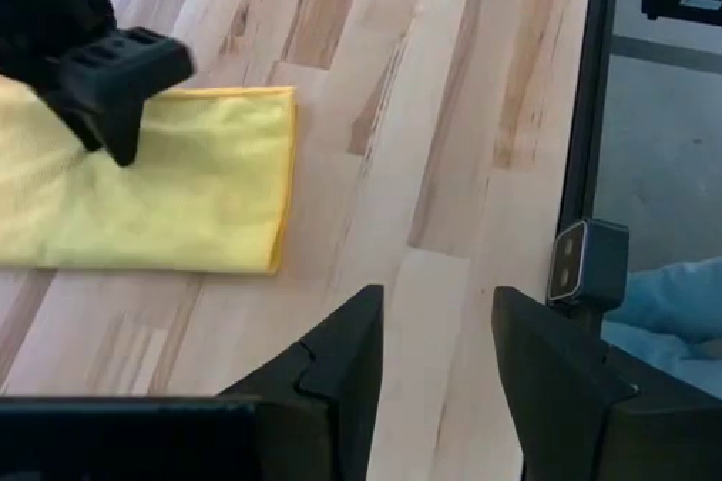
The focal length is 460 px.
<question>Side offset from my fingertips to the black frame rail located at 590,97?</question>
<answer>right: 12.5 centimeters</answer>
<question>Going 10 centimeters along the direction the fingers point: short of the black frame rail located at 590,97 still?</question>
<answer>yes</answer>
